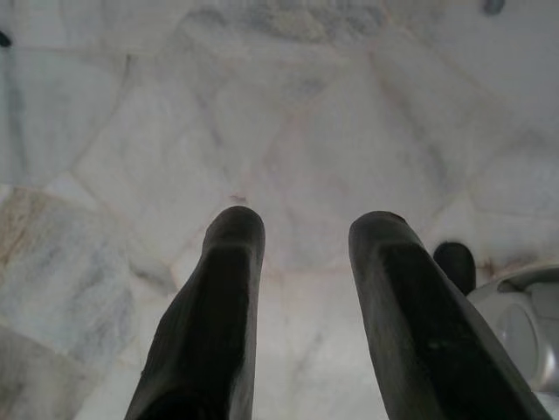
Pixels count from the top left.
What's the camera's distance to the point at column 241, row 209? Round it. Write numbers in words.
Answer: eleven centimetres
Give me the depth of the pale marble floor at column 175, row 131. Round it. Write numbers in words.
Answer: sixty-nine centimetres
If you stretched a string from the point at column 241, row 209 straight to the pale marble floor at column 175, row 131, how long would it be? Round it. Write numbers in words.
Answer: sixty-three centimetres
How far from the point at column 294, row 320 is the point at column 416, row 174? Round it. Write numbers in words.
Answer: thirty-three centimetres
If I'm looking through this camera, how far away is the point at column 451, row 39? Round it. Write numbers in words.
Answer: sixty centimetres
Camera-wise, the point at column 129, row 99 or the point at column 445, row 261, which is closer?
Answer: the point at column 445, row 261
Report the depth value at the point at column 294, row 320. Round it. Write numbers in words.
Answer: sixty-four centimetres
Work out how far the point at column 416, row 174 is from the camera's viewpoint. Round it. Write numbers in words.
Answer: sixty-one centimetres
